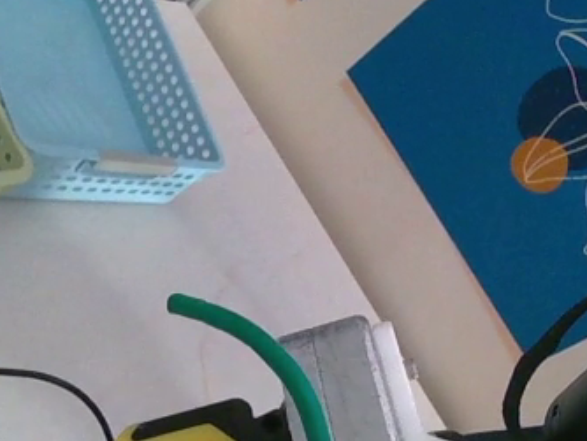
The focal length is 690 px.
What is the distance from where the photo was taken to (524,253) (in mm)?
768

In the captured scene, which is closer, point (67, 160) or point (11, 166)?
point (11, 166)

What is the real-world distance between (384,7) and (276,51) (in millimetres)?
160

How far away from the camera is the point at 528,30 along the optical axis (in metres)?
0.74

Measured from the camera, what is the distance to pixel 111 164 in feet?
1.84

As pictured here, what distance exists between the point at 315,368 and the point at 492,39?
2.227 feet

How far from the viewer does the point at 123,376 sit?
1.802 ft

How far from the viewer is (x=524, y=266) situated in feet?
2.53

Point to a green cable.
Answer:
(280, 368)

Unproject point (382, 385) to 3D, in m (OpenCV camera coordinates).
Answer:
(0.020, 0.037, 0.153)

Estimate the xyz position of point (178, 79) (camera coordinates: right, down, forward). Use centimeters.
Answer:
(-11.3, -13.8, 69.3)

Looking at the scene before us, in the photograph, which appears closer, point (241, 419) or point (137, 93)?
point (241, 419)

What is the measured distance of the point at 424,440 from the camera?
0.485 ft

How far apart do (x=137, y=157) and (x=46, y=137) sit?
0.11 meters

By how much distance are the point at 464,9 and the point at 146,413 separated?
54.4 centimetres

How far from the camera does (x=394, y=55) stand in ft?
2.71

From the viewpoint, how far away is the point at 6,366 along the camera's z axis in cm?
48.7

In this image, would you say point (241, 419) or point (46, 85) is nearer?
point (241, 419)
